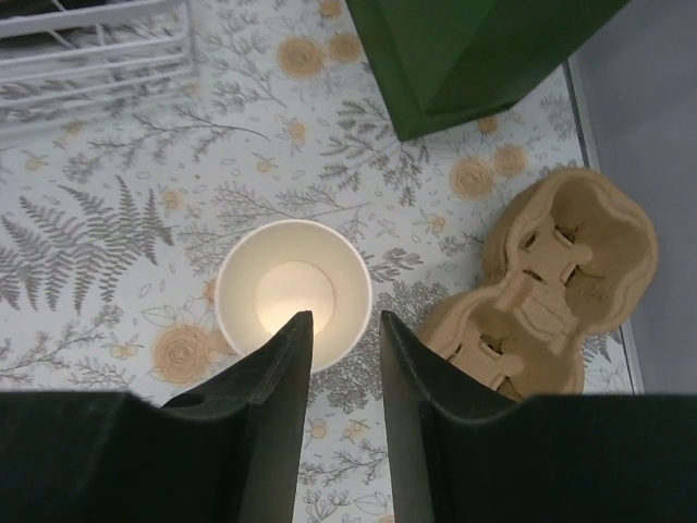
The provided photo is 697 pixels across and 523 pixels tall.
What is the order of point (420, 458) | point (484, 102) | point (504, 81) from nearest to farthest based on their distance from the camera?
point (420, 458), point (504, 81), point (484, 102)

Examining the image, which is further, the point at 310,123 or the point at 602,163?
the point at 602,163

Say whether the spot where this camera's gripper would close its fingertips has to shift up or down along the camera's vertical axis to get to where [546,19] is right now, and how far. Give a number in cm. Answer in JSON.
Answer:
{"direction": "up", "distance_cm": 15.5}

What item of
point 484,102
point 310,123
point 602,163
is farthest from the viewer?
point 602,163

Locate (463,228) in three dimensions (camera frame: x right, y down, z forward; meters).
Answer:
(0.099, -0.033, 0.369)

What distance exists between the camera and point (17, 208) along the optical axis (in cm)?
32.5

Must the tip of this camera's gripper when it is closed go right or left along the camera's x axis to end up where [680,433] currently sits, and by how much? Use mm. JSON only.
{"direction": "right", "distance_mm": 26}

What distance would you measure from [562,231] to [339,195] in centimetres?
18.1

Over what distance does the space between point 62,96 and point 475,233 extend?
0.36m

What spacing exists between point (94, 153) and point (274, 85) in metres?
0.16

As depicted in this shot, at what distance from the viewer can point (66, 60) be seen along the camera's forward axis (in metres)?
0.34

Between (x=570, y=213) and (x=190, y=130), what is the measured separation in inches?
12.05

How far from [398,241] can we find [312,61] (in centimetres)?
17.3

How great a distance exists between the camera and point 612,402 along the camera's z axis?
0.110ft

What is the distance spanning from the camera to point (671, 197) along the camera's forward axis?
1.164 feet

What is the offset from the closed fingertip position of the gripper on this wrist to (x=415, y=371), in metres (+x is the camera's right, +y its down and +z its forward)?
(0.016, 0.003, -0.058)

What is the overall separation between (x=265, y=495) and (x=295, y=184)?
0.30 m

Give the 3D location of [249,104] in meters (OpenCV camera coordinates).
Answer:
(-0.083, -0.136, 0.358)

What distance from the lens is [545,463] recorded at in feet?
0.10

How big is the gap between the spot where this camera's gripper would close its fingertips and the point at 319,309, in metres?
0.18

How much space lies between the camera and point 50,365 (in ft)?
1.03

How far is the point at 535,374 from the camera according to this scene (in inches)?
11.84

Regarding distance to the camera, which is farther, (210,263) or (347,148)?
(347,148)

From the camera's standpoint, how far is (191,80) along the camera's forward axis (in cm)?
35.4

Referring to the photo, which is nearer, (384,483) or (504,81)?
(504,81)

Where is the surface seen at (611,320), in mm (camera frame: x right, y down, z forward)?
(180, 37, 291)

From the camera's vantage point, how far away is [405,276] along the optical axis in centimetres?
35.8
